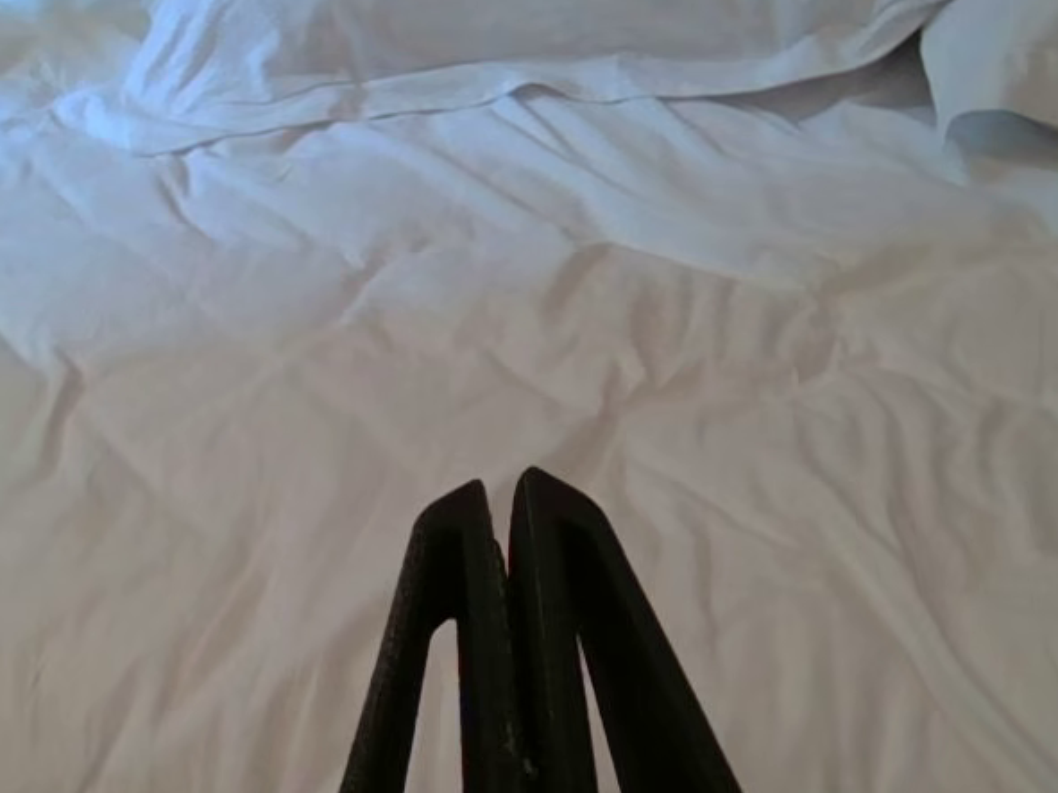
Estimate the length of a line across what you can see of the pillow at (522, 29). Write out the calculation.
Actual size ≈ 62.2 cm
Edges: (151, 29), (915, 29)
Apparent size = 915 - 151 = 764 px
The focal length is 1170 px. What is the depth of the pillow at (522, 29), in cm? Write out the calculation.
Depth = focal length * actual size / apparent size = 1170 * 62.2 / 764 = 95.3 cm
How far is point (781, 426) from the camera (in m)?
0.64
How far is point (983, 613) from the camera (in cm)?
53.7
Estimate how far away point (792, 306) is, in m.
0.73
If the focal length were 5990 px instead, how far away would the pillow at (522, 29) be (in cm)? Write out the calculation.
Depth = focal length * actual size / apparent size = 5990 * 62.2 / 764 = 487.7 cm
